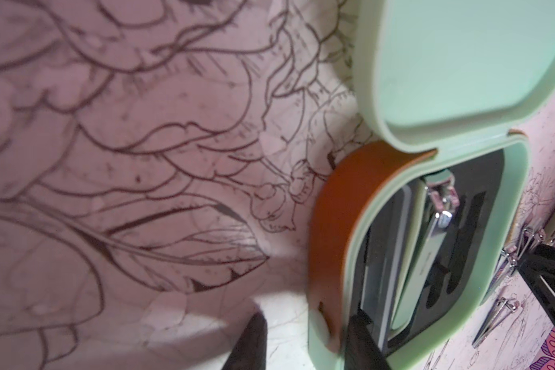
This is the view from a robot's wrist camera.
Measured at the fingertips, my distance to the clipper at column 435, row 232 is 58 mm.
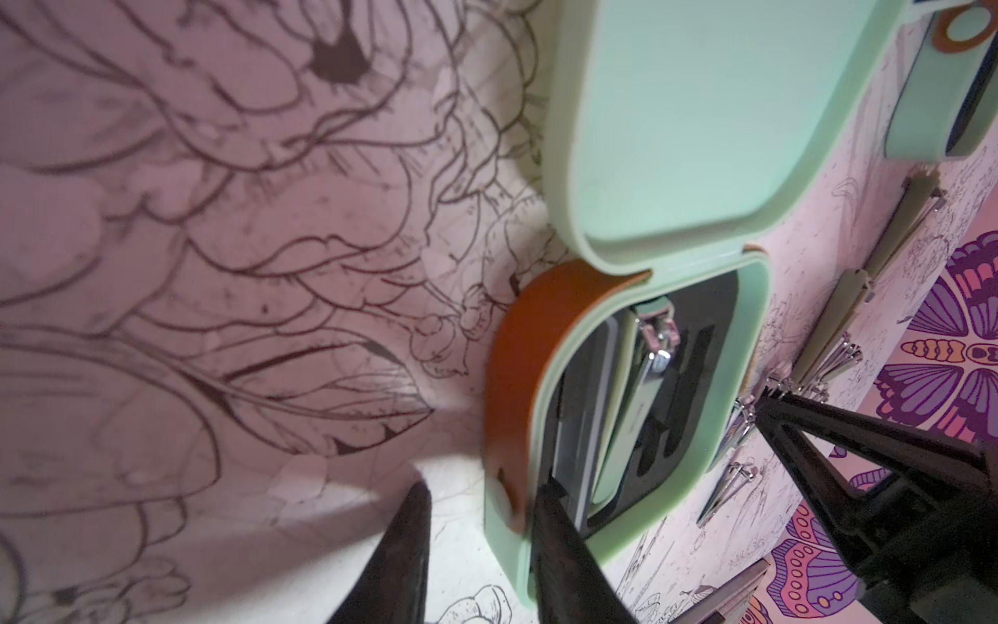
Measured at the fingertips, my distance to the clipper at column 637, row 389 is 54 mm.
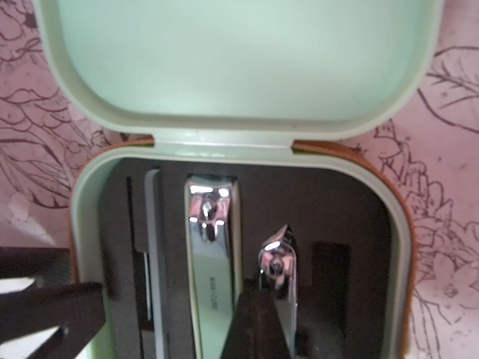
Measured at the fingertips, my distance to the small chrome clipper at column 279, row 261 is 18 mm.
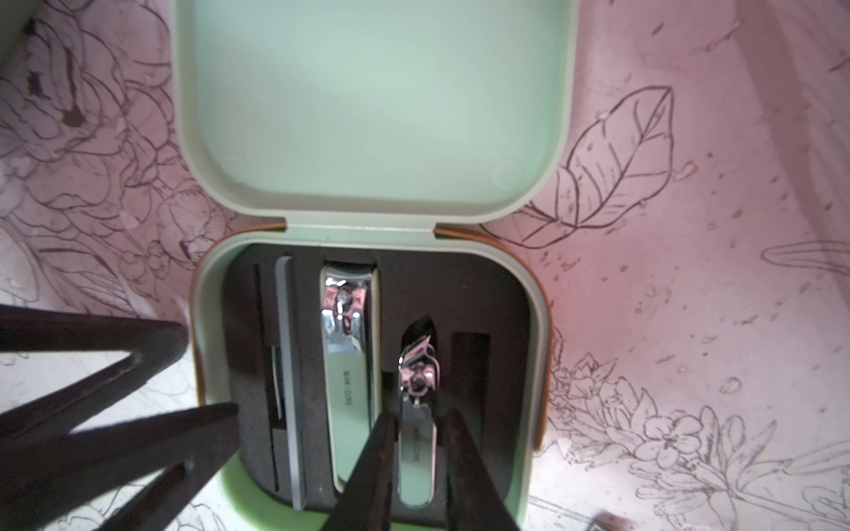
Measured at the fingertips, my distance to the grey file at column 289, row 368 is 47 mm.
